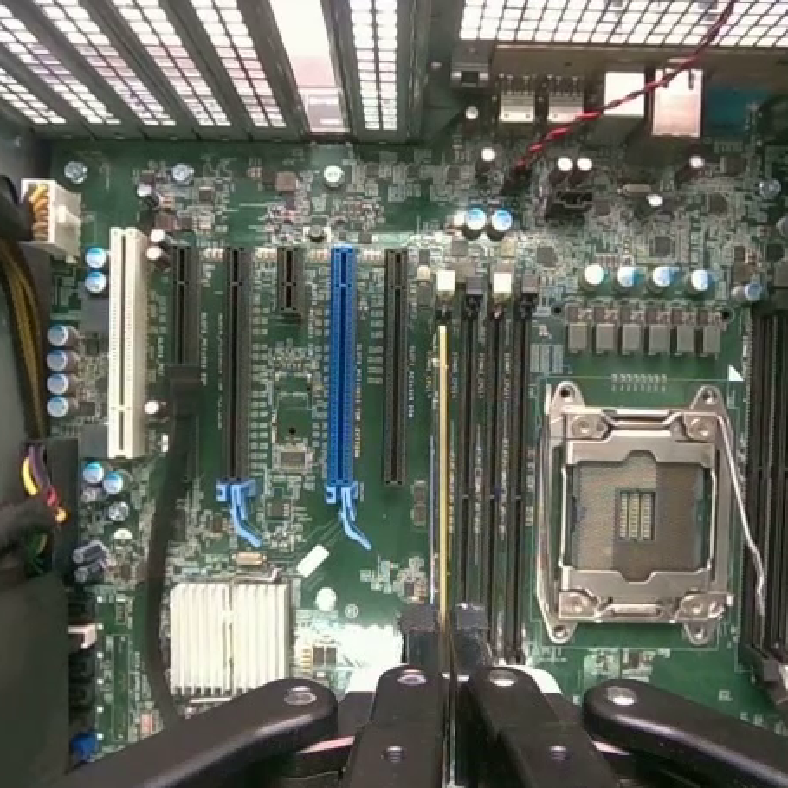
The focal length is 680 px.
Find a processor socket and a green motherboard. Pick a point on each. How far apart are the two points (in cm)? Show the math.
Processor socket: pixel (632, 510), depth ≈ 26.6 cm
Green motherboard: pixel (374, 522), depth ≈ 26.8 cm
Difference in the image plane ≈ 10.1 cm
Depth difference = 26.8 - 26.6 = 0.2 cm
Straight-line distance = sqrt(difference in the image plane^2 + depth difference^2) = sqrt(10.1^2 + 0.2^2) = 10.1 cm
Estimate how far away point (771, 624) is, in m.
0.265
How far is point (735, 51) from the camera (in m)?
0.228
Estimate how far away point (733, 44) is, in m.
0.225
